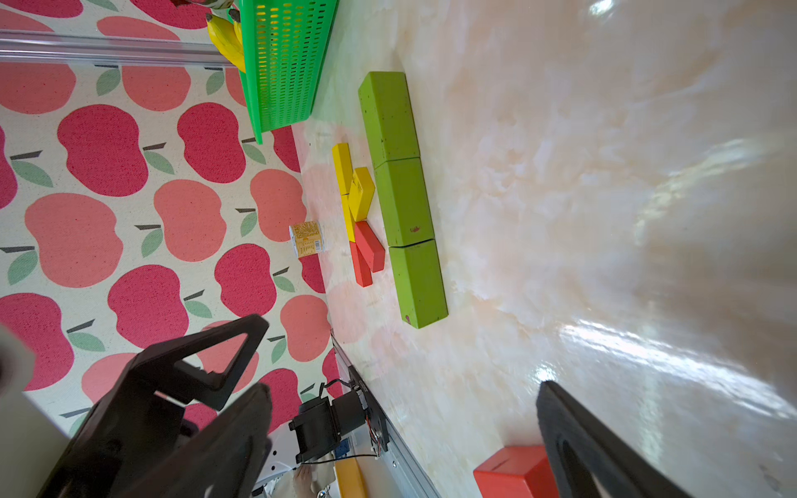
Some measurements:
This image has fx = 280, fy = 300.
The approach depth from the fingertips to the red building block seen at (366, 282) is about 25.5cm.
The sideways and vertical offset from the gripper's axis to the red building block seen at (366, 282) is 4.7cm to the left and 12.9cm down.
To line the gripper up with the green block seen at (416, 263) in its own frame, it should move 1.2cm to the right and 2.2cm down.
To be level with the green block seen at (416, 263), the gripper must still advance 12.2cm.
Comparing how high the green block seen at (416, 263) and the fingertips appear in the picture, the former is higher.
